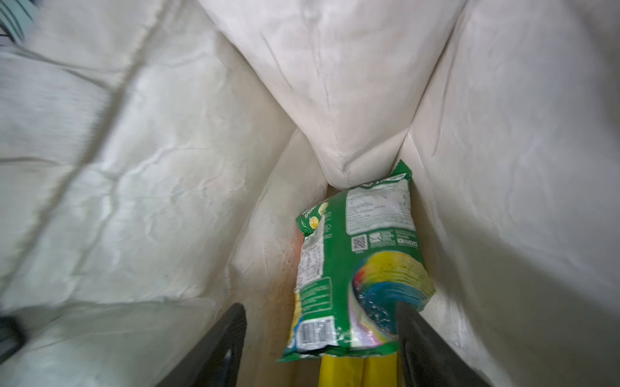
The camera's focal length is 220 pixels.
<question>The surface at x=106, y=205 and the green snack packet @ x=356, y=268: which one is nearer to the camera?</question>
<answer>surface at x=106, y=205</answer>
<question>The surface at x=194, y=121 and the surface at x=300, y=49: which one is nearer to the camera?</question>
<answer>surface at x=300, y=49</answer>
<question>The surface at x=238, y=338 and the surface at x=525, y=63: which one is nearer to the camera?</question>
<answer>surface at x=525, y=63</answer>
<question>What's the depth of the surface at x=467, y=83 in this frame, in centimeters? Round it. Digits only.</question>
<answer>8</answer>
<question>Is the surface at x=478, y=83 at less than 12 cm from the camera? True or false?</question>
<answer>true</answer>
